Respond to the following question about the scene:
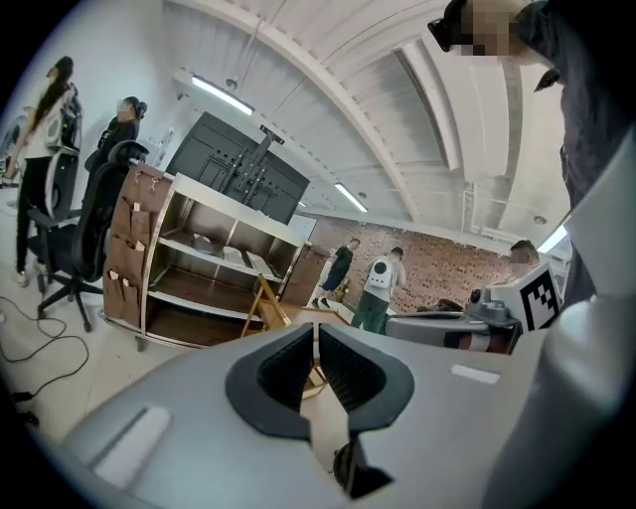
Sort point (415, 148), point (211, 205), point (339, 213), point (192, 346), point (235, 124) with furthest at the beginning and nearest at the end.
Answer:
1. point (339, 213)
2. point (235, 124)
3. point (415, 148)
4. point (192, 346)
5. point (211, 205)

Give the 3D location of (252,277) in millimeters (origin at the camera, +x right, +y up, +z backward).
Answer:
(-565, -220, -1227)

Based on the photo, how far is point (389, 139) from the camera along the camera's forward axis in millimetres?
1825

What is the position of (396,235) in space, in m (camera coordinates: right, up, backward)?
(2.116, 0.475, -3.818)

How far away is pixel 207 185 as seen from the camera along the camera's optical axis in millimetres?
1003

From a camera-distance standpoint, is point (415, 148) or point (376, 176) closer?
point (415, 148)

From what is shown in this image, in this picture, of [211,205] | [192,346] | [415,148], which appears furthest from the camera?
[415,148]

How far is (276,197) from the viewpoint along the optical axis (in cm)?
137.1

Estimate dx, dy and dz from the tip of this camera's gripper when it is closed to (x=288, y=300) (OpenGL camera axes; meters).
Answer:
(-0.215, -0.283, -0.898)

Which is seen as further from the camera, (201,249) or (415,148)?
(415,148)

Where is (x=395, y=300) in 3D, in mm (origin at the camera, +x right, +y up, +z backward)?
(1796, -1134, -3213)

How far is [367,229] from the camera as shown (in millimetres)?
4623

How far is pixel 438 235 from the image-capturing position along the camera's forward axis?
117.25 inches

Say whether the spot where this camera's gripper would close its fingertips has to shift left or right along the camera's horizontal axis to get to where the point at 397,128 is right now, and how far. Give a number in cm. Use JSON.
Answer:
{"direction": "right", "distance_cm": 106.4}

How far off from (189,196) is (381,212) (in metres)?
4.756

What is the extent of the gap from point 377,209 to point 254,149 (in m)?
4.083

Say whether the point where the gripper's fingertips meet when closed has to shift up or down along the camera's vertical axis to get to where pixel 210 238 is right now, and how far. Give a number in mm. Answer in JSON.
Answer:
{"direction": "up", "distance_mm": 161}

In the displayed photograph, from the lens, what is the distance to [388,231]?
13.281 ft

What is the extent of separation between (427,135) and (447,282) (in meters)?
2.736

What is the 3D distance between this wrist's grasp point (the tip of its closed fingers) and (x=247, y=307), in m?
1.036

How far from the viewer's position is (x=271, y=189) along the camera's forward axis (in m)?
1.240

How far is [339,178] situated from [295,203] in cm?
273.9

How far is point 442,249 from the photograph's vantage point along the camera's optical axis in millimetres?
2812

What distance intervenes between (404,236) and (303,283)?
140.50 inches

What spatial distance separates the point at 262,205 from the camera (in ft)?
4.307

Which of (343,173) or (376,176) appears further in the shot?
(343,173)

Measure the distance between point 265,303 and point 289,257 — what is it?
1.046ft
